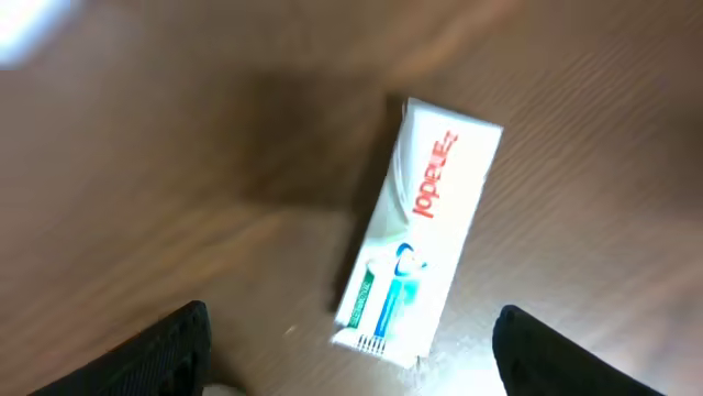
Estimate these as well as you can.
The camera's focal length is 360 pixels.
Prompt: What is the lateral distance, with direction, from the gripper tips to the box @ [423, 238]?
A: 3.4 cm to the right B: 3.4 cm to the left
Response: A

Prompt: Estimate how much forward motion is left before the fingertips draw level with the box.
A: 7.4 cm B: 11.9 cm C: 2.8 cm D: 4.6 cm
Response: A

